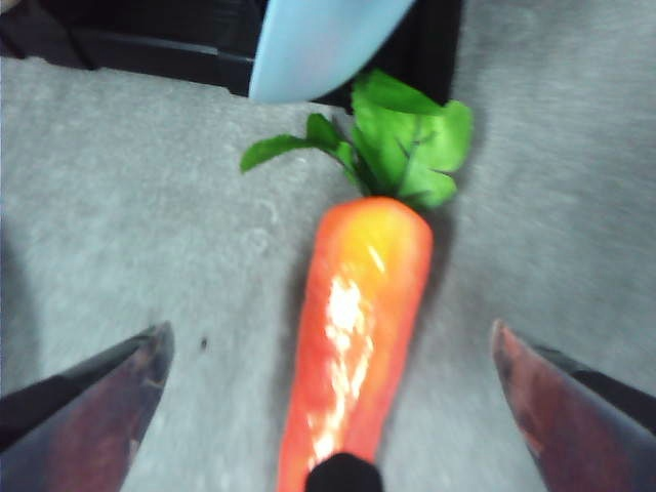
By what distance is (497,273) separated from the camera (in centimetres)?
17.1

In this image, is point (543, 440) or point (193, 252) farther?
point (193, 252)

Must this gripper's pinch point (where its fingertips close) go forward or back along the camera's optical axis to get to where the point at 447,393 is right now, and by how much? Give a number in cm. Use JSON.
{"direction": "forward", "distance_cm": 3.1}

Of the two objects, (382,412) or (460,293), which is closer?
(382,412)

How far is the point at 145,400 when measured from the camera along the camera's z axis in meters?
0.113

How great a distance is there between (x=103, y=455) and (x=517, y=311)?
135 mm

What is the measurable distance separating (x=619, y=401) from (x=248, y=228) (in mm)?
140

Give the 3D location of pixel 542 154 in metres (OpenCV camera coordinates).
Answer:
(0.079, -0.035, 0.178)

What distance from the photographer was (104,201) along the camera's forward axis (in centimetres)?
20.3

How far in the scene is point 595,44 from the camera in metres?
0.184

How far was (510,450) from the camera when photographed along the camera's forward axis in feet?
0.516

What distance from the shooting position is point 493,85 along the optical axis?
187 mm

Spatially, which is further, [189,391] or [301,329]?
[189,391]

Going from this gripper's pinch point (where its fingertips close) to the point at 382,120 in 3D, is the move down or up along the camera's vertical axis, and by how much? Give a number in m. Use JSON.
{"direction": "up", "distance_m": 0.069}

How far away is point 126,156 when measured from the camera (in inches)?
8.12

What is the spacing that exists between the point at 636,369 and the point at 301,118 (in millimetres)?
156

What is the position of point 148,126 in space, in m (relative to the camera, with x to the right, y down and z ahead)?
(-0.084, -0.053, 0.208)

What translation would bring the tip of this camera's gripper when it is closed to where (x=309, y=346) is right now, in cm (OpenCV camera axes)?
(-0.9, 0.7, 1.3)

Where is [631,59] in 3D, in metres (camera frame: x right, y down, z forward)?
(0.115, -0.072, 0.180)

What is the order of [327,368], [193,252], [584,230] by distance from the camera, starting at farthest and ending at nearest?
[193,252], [584,230], [327,368]

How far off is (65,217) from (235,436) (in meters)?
0.121

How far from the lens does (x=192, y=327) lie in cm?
18.5

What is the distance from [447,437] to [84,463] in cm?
11.5

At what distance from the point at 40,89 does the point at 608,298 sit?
261 mm

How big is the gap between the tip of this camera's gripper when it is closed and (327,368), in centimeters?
1.5

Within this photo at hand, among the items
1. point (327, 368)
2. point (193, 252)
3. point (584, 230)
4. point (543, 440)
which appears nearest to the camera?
point (543, 440)

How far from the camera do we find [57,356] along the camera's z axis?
7.50 inches
